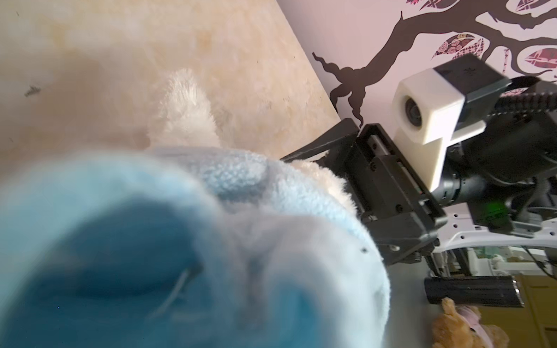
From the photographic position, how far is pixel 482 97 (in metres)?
0.127

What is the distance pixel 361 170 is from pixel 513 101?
0.114m

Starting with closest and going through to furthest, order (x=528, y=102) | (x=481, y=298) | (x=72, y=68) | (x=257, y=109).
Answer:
1. (x=528, y=102)
2. (x=72, y=68)
3. (x=257, y=109)
4. (x=481, y=298)

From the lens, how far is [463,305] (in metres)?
0.683

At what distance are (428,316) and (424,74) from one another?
30.54 inches

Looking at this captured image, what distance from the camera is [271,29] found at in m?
0.554

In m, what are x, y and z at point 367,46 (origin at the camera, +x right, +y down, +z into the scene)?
(0.234, -0.316, 0.627)

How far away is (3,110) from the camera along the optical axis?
0.196 m

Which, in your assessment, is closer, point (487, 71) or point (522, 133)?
point (487, 71)

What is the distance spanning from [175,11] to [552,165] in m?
0.467

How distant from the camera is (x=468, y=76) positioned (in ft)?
0.433

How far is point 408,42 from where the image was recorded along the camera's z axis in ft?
1.915

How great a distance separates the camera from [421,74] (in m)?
0.143

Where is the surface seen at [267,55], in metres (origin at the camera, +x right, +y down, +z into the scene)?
(-0.026, -0.240, 0.509)

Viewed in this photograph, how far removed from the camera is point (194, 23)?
38.4 centimetres

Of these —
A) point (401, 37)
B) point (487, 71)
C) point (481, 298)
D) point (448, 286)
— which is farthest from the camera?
point (448, 286)

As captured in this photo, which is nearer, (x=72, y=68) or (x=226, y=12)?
(x=72, y=68)

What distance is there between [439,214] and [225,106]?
1.036 feet

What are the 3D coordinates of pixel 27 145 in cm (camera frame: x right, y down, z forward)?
(-22.1, -2.3, 20.0)

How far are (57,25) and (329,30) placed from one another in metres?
0.600

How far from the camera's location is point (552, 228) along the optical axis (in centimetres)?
35.1

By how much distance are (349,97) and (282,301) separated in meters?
0.723
